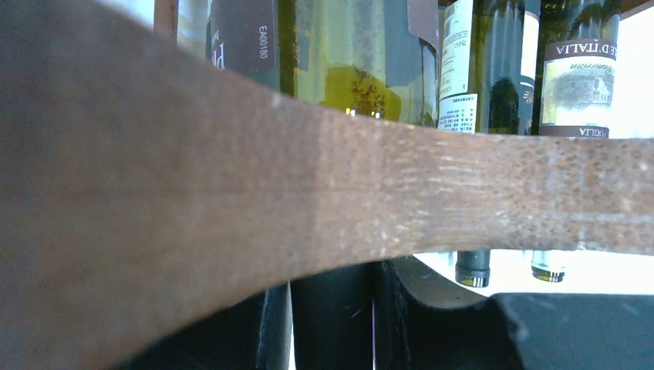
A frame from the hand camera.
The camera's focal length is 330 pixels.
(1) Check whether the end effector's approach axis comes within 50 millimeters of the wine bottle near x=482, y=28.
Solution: no
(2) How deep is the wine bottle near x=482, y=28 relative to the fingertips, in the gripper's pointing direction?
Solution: Estimated 17.7 centimeters.
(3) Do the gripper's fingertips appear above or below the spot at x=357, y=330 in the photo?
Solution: In the photo, the gripper's fingertips are above the spot at x=357, y=330.
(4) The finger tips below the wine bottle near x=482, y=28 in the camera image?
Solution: Yes.
